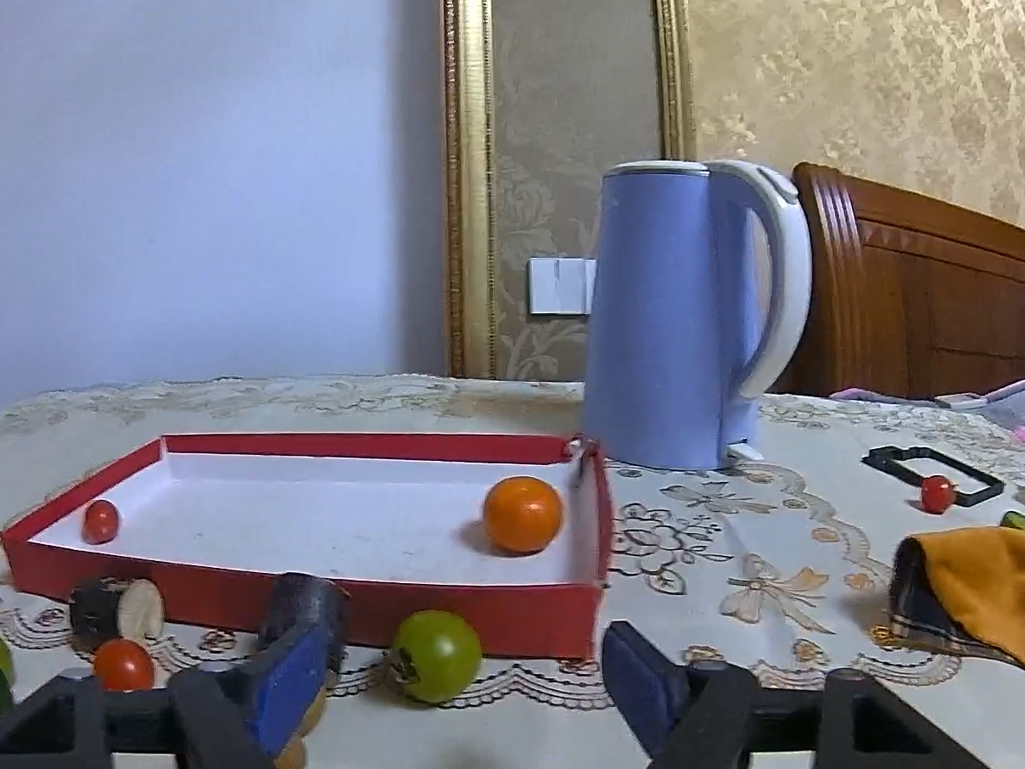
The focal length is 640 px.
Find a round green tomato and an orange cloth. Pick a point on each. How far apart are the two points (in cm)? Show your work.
Round green tomato: pixel (435, 649), depth: about 22.0 cm
Orange cloth: pixel (977, 565), depth: about 23.9 cm
Offset in the image plane: about 26.9 cm
Depth offset = 23.9 - 22.0 = 1.9 cm
Distance = sqrt(offset in the image plane^2 + depth offset^2) = sqrt(26.9^2 + 1.9^2) = 27.0 cm
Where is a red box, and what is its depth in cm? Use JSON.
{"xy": [378, 515], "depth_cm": 38.6}
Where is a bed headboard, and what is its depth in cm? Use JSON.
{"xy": [930, 297], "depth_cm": 95.1}
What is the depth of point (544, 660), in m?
0.253
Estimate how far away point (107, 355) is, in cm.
104.2
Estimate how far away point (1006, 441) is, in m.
0.531
